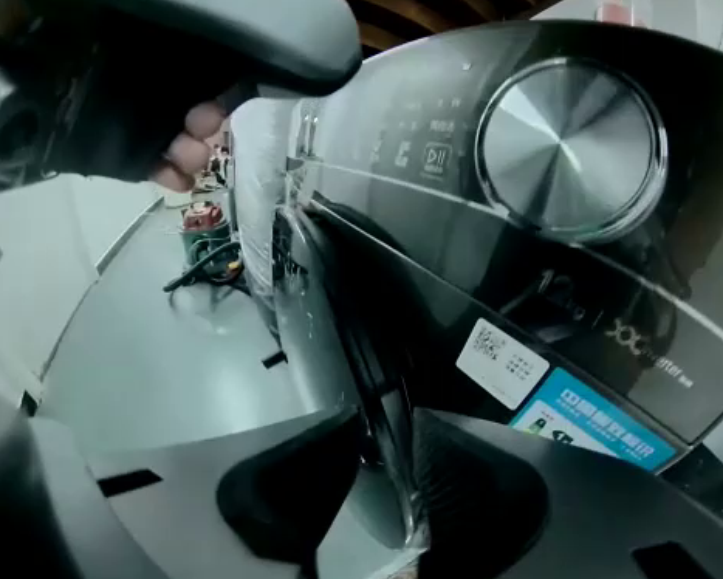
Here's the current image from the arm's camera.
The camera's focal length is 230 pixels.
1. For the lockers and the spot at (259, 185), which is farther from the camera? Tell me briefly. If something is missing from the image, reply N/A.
N/A
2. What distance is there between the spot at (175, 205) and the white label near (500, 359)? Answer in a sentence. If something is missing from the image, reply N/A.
Taking depth into account, the spot at (175, 205) and the white label near (500, 359) are 439.4 cm apart.
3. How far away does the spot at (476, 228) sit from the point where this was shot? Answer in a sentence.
Looking through the camera, the spot at (476, 228) is about 9.9 cm away.
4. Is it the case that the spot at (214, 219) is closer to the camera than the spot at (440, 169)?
No
